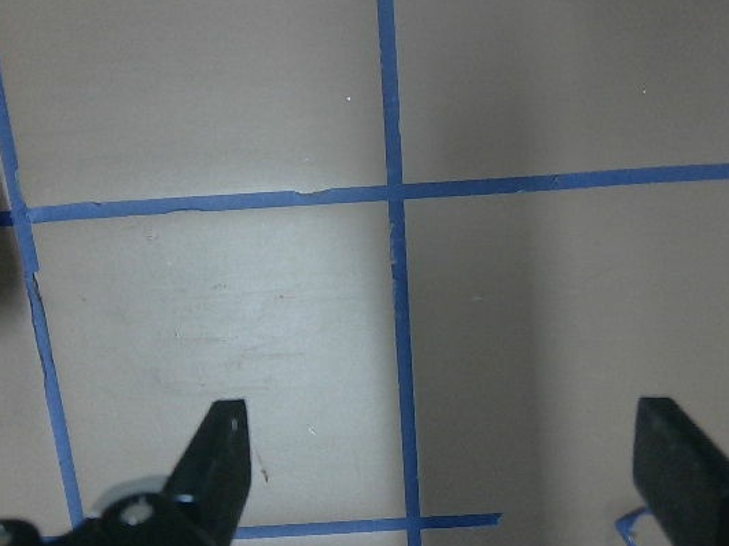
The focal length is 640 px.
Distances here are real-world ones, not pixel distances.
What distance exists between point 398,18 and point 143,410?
303 mm

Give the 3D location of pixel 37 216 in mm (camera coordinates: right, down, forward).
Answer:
(-204, -36, 410)

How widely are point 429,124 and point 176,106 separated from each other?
153 millimetres

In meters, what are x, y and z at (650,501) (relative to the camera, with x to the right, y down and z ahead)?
(0.060, 0.048, 0.134)

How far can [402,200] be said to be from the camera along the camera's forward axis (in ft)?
1.31

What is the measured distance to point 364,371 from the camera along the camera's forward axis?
16.88 inches

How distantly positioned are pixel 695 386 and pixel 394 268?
0.22 metres

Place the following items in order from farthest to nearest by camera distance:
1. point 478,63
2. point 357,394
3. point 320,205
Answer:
point 357,394 > point 320,205 > point 478,63

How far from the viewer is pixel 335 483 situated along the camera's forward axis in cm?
45.0

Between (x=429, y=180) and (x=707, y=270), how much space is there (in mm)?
189

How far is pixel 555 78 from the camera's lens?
378 millimetres

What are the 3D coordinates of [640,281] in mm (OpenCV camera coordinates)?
(177, 6, 406)

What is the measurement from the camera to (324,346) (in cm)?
42.6

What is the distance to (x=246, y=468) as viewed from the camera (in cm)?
14.4

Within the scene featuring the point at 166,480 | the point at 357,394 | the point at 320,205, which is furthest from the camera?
the point at 357,394

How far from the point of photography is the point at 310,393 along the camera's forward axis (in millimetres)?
434

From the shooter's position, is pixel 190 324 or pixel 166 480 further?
pixel 190 324

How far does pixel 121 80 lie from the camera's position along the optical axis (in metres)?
0.39

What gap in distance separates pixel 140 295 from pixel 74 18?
0.560ft

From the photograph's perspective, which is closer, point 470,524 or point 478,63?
point 478,63

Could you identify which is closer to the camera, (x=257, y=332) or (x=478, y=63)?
(x=478, y=63)

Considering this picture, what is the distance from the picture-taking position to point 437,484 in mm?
448

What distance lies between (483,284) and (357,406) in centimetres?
11.8
